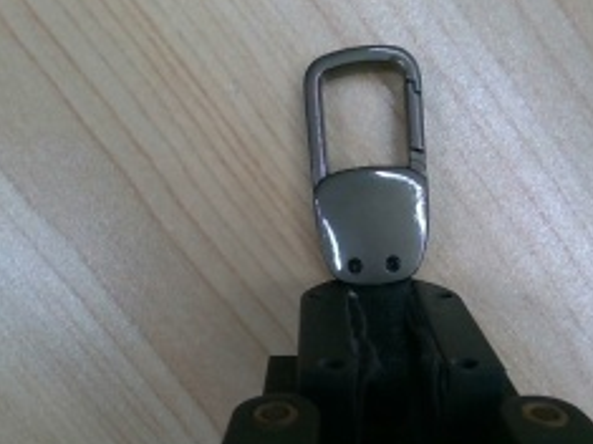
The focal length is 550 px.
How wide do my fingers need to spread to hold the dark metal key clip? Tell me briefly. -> The dark metal key clip: about 22 mm.
